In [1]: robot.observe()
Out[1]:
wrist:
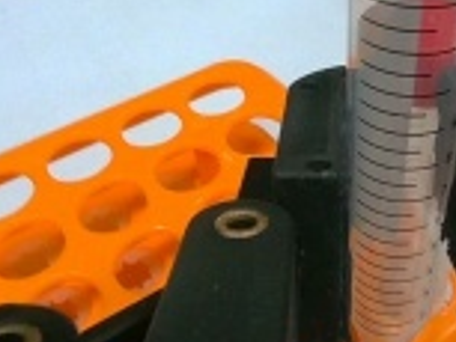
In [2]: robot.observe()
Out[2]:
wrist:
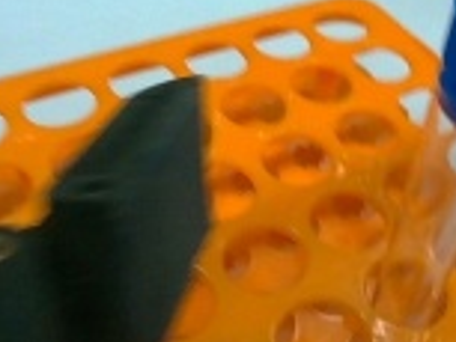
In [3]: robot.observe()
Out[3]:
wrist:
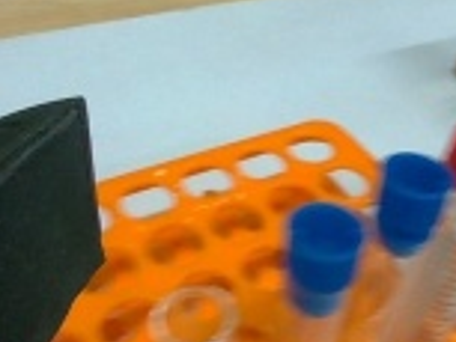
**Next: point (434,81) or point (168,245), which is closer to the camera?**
Point (168,245)

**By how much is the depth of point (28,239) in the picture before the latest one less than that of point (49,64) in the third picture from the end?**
24 cm

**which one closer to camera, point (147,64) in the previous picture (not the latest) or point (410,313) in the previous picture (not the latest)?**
Point (410,313) in the previous picture (not the latest)

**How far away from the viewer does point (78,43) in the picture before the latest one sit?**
27 cm

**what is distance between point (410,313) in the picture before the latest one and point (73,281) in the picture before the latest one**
8 cm

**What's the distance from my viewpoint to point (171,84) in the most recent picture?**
37 cm

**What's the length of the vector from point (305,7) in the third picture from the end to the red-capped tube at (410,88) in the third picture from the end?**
27 cm

